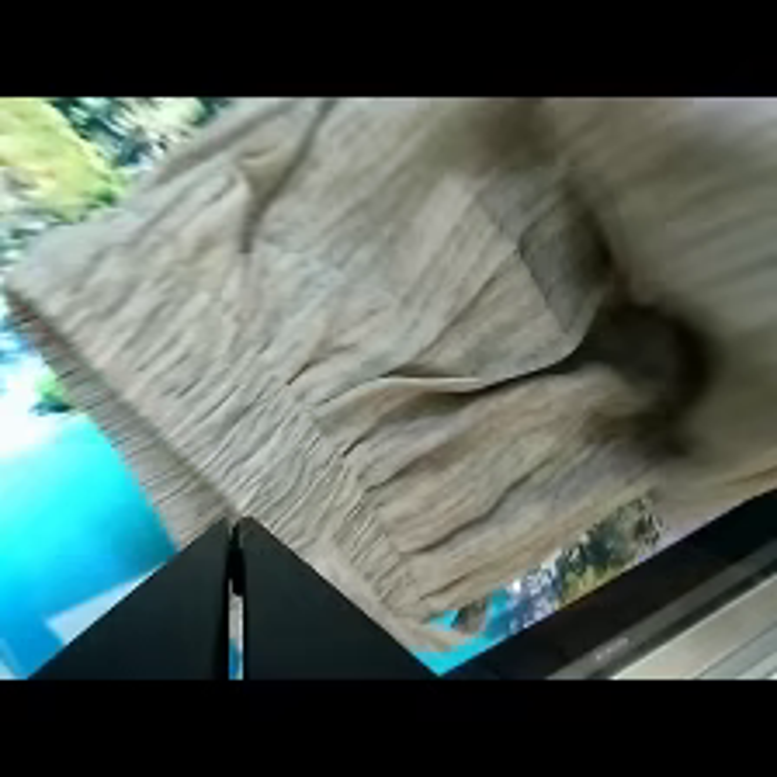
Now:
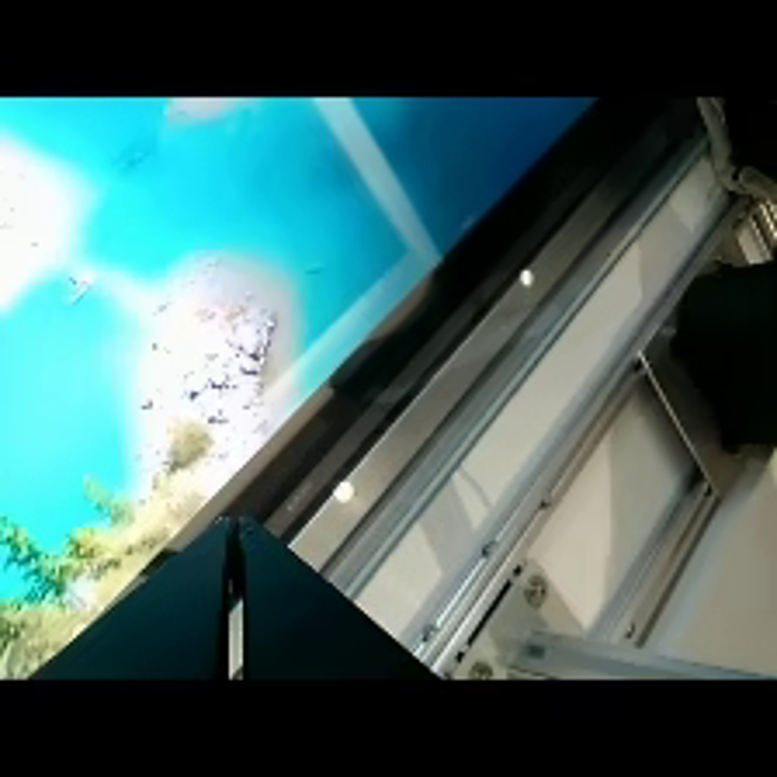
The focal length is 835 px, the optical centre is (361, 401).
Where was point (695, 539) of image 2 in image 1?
out of view
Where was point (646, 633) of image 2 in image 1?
out of view
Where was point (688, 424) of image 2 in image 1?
out of view
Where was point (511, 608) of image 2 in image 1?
out of view
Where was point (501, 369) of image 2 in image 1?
out of view
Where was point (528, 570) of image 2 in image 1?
out of view
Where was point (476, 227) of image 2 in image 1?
out of view
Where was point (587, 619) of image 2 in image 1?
out of view
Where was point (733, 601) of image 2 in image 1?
out of view
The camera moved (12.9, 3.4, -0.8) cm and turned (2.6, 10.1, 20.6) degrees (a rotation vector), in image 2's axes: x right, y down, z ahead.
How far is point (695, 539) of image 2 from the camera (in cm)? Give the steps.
In image 1: out of view, so can't triangulate
Estimated depth ≈ 57.0 cm
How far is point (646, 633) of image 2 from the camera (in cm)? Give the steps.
In image 1: out of view, so can't triangulate
Estimated depth ≈ 53.9 cm
